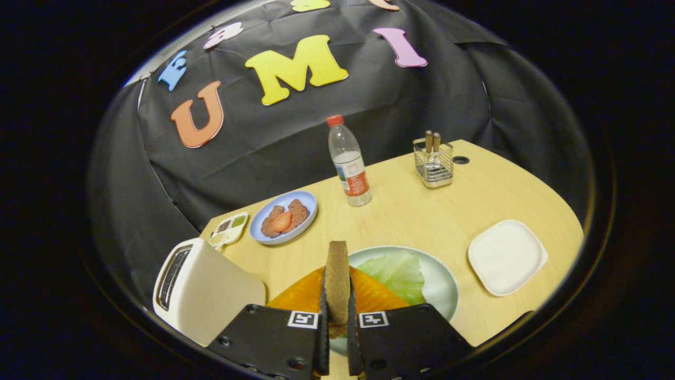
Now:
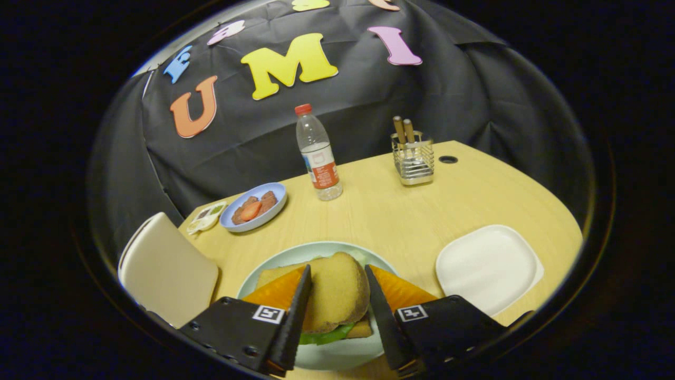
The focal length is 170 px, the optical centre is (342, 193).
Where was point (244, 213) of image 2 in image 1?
[275, 224]
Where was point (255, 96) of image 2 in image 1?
[265, 101]
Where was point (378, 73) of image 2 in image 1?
[388, 76]
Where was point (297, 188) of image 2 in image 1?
[323, 195]
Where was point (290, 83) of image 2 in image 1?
[300, 87]
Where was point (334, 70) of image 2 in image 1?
[344, 74]
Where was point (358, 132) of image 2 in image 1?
[372, 135]
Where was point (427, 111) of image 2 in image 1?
[433, 111]
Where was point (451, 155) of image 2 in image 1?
[462, 155]
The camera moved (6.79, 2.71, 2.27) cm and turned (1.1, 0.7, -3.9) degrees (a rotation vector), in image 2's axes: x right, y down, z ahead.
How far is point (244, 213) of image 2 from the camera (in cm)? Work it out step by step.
Same point in image 1: (275, 224)
Lens distortion: too large to triangulate
Depth by eye ~ 37.3 cm
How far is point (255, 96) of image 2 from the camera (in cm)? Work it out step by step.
Same point in image 1: (265, 101)
Lens distortion: too large to triangulate
Depth by eye ~ 51.2 cm
